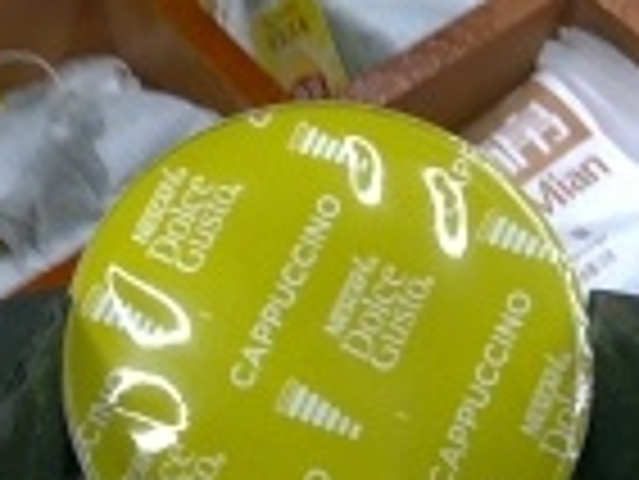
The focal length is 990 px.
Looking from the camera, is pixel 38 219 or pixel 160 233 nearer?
pixel 160 233

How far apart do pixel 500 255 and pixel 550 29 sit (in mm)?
104

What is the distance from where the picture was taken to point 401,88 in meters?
0.17

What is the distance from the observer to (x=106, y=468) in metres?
0.09

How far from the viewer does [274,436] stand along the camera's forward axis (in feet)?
0.29

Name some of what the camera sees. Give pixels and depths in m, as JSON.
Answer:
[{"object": "yellow-green Cappuccino capsule", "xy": [324, 364], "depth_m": 0.089}]

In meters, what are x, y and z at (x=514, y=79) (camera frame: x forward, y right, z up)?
(0.188, 0.036, 0.030)

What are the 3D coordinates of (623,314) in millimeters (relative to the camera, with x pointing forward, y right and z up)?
(94, 28, -7)

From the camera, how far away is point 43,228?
0.520 feet

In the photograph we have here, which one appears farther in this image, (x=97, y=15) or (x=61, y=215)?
(x=97, y=15)

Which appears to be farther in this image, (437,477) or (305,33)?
(305,33)

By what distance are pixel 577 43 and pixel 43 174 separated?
0.323 ft

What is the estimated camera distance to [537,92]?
187 millimetres

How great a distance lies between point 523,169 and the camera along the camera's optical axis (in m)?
0.18

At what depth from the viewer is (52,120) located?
0.534 feet

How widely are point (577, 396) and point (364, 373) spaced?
0.065ft

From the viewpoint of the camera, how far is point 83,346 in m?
0.09
